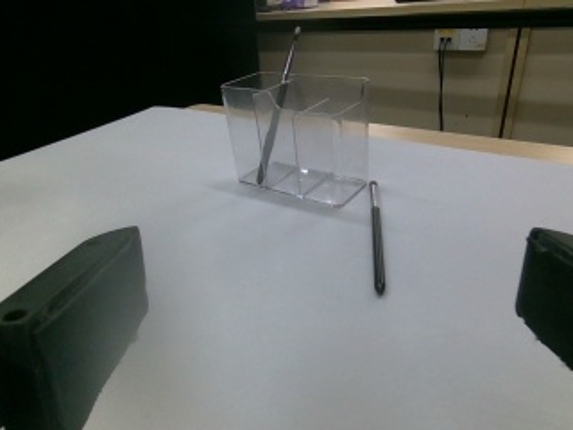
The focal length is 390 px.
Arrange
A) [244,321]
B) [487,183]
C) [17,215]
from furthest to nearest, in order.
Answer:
[17,215] → [487,183] → [244,321]

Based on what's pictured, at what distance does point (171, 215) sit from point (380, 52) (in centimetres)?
137.6

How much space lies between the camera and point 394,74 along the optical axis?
4.947ft

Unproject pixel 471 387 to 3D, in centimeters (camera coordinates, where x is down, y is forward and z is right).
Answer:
(8.5, 18.8, 9.1)

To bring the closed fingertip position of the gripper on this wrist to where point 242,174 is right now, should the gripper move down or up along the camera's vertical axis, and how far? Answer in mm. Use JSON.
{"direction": "up", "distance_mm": 48}

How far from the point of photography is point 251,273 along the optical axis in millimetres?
283

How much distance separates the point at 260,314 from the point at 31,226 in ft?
0.884

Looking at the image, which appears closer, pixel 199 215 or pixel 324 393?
pixel 324 393

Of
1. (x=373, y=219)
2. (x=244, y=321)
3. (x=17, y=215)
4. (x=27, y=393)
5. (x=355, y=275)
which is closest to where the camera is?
(x=27, y=393)

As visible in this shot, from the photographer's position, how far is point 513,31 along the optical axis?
4.074 ft

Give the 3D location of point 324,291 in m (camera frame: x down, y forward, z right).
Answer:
(0.051, 0.258, 0.026)

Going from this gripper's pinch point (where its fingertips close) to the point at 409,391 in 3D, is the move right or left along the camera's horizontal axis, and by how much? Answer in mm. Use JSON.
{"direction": "right", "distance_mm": 49}

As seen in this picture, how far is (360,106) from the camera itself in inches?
12.89

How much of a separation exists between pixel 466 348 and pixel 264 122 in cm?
24.0

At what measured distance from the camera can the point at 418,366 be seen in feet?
0.661

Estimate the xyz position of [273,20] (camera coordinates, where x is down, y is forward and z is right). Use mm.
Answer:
(-650, 1295, -44)

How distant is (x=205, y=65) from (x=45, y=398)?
4.359 ft

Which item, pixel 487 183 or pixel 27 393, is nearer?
pixel 27 393

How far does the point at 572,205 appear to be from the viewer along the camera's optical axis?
0.310m

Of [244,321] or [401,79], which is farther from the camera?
[401,79]

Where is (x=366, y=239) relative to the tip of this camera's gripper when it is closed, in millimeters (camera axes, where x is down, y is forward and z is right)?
(13, 191, 51)

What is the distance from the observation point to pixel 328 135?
0.312m

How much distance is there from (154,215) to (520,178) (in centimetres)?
34.6

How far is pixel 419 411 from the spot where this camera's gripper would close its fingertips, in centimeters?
12.2

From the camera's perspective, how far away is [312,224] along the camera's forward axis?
329 millimetres

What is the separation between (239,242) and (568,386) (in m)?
0.227

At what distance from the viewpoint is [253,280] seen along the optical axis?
0.905 feet
